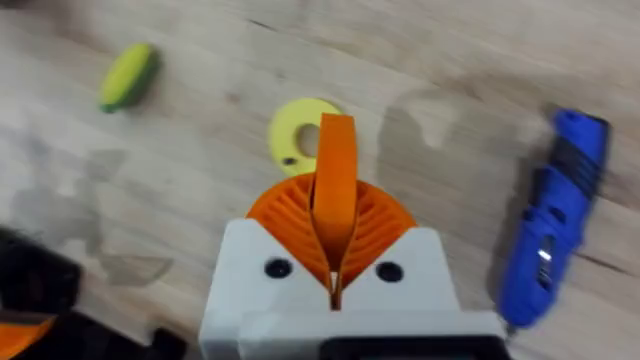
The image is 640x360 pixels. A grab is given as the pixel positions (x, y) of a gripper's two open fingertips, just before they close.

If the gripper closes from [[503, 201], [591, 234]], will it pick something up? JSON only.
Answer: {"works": true}

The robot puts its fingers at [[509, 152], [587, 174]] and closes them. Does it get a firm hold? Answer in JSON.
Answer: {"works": false, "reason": "off_balance"}

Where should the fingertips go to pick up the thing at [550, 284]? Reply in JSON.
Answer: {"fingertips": [[500, 216], [589, 224]]}

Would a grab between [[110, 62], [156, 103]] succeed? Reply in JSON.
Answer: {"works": true}

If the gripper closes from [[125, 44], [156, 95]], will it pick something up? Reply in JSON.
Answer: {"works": true}

